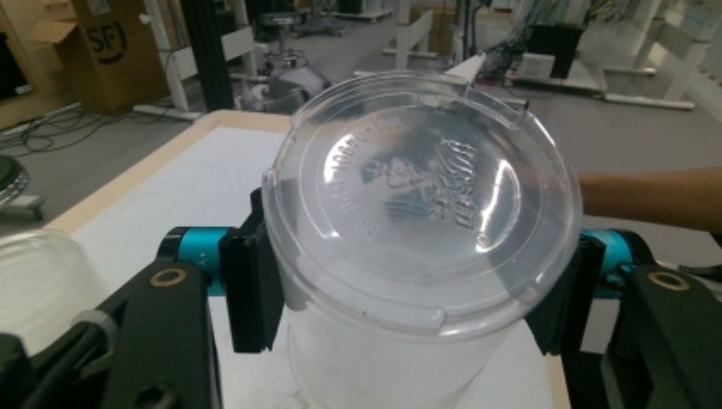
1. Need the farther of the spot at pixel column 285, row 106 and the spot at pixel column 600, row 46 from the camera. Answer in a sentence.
It's the spot at pixel column 600, row 46.
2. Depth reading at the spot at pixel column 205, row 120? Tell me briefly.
0.72 metres, roughly.
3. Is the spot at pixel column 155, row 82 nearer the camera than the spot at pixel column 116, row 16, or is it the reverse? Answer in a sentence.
The spot at pixel column 116, row 16 sits closer.
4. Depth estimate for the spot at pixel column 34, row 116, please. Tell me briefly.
Approximately 2.11 metres.
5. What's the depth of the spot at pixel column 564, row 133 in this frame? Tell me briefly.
Roughly 2.30 metres.
